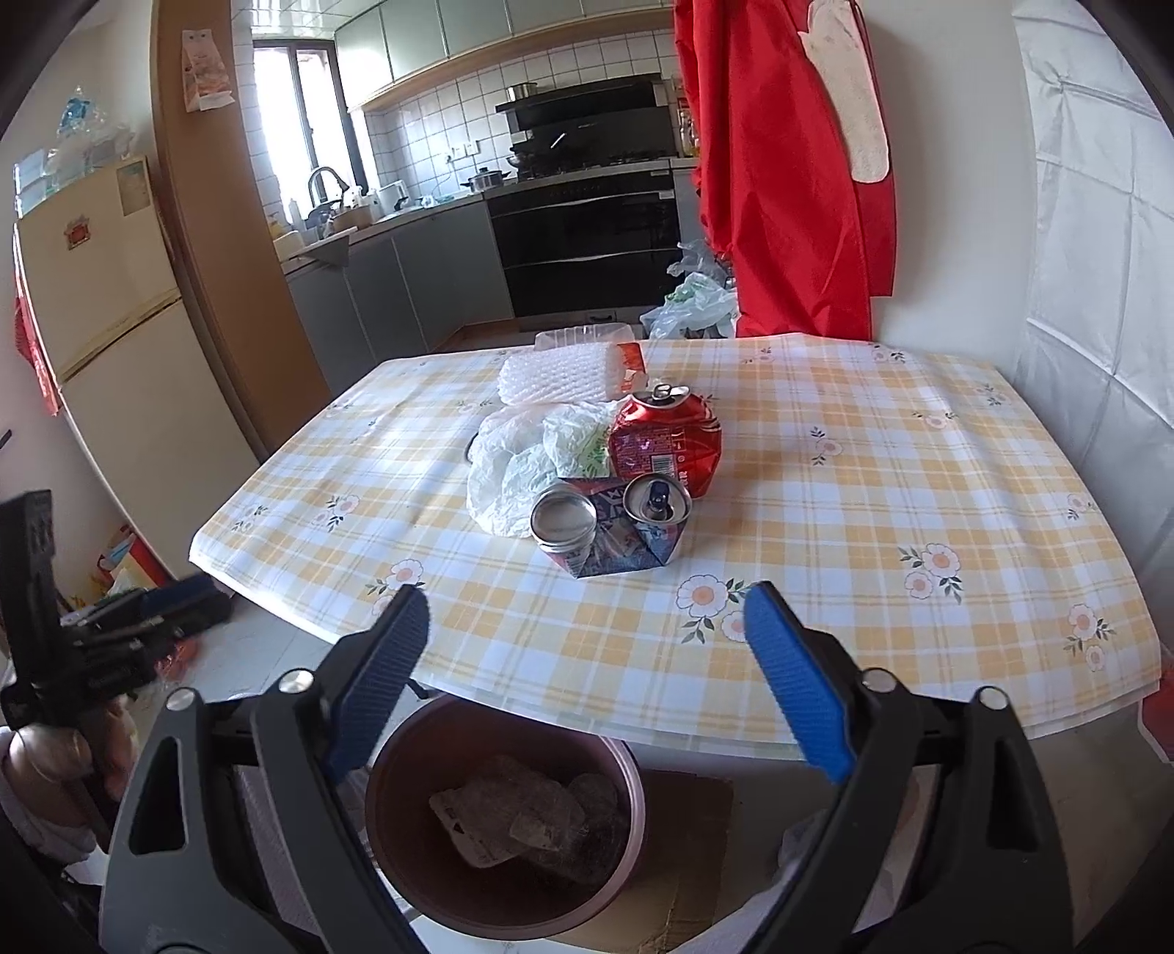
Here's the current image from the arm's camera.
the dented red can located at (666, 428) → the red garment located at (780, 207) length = 40 cm.
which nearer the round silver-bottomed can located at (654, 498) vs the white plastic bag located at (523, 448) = The round silver-bottomed can.
